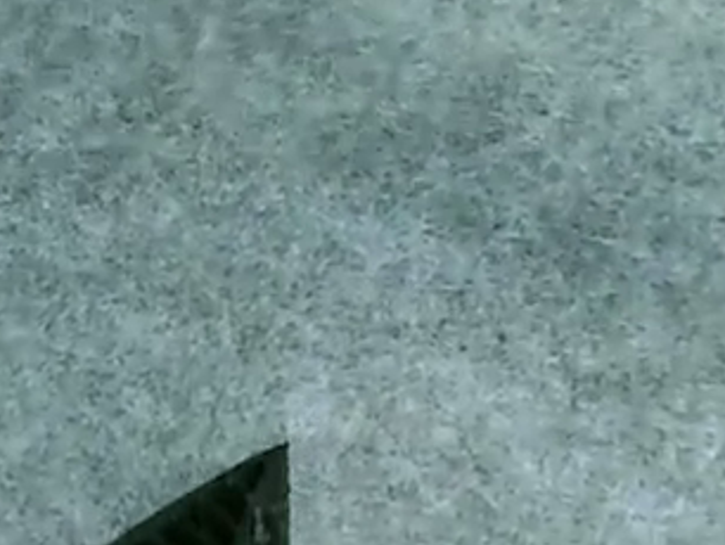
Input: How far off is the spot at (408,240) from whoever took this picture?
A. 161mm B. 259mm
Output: A. 161mm
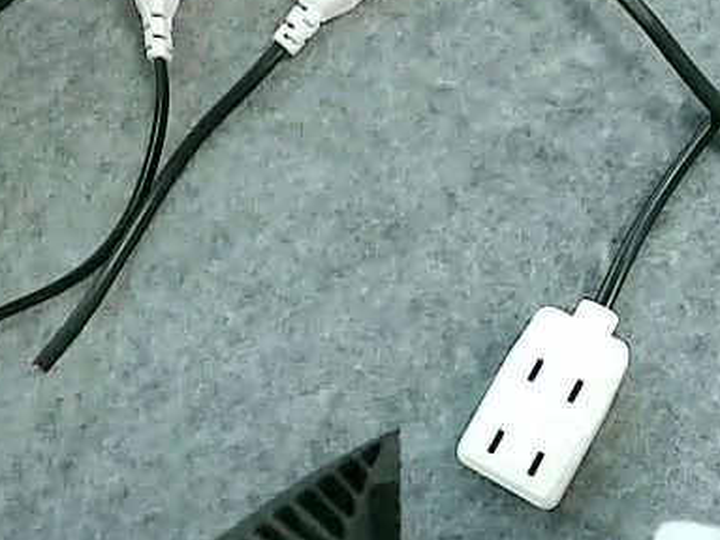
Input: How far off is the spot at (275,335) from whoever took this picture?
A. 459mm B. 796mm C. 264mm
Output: C. 264mm
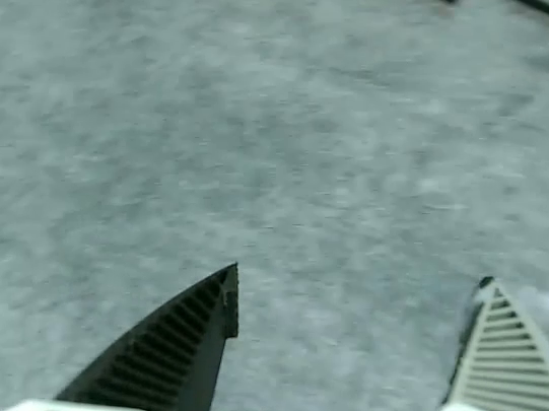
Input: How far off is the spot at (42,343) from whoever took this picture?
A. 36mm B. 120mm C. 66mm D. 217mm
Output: D. 217mm
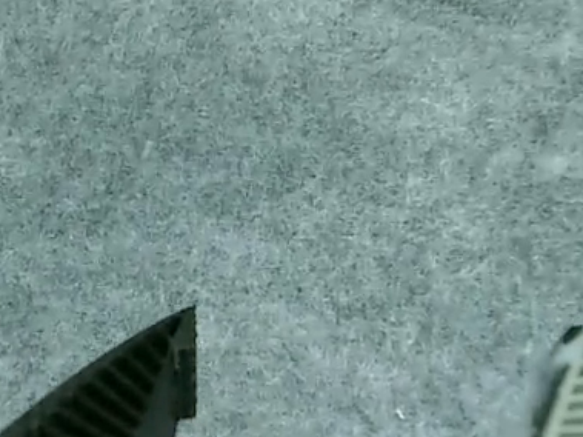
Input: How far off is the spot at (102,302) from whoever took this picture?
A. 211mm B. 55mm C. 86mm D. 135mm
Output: A. 211mm
